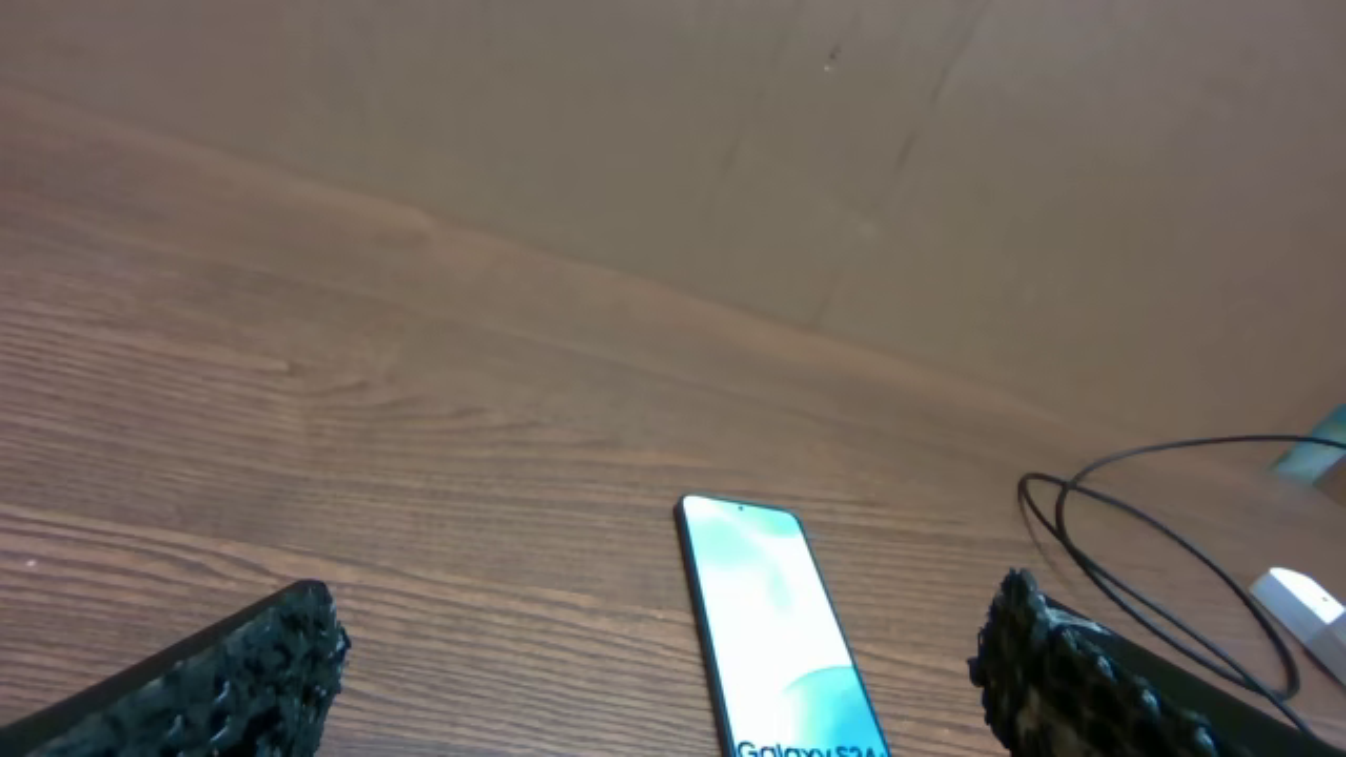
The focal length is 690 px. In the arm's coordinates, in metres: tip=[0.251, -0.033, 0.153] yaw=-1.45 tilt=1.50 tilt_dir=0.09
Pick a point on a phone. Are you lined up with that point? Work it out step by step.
Phone: pixel (787, 686)
Where the gripper would land if lowered vertically: below the picture
Offset right in the picture: about 0.117 m
Offset up in the picture: about 0.122 m
Picture right, in the arm's axes = (cos(yaw), sin(yaw)) = (cos(-1.45), sin(-1.45)) = (0.121, -0.993)
Picture up, in the arm's axes = (-sin(yaw), cos(yaw)) = (0.993, 0.121)
Move = offset right * picture right + offset up * picture up = 0.117 * (0.121, -0.993) + 0.122 * (0.993, 0.121) = (0.135, -0.101) m
Target = tip + move = (0.251, -0.033) + (0.135, -0.101) = (0.386, -0.134) m
Length of the move = sqrt(0.135^2 + (-0.101)^2) = 0.169 m
Lined up (within 0.02 m)? 0.169 >= 0.02, so no
